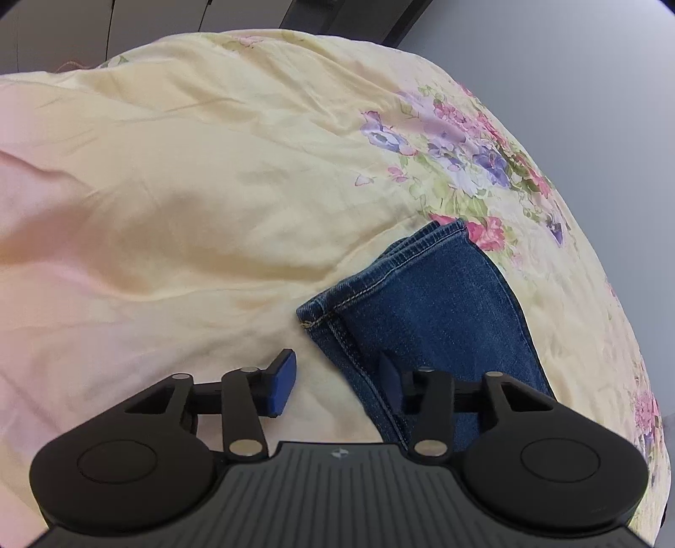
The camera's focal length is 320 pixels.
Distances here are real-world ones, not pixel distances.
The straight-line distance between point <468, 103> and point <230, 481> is 723 millimeters.
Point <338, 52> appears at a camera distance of 320 millimeters.
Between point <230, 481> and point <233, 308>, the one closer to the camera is point <230, 481>.
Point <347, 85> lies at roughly 312 millimeters from the camera.
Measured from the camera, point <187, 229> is 154 millimeters away.
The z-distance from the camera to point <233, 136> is 194 millimeters.
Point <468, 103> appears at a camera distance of 556 millimeters.
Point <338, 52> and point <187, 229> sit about 318 millimeters from each other.
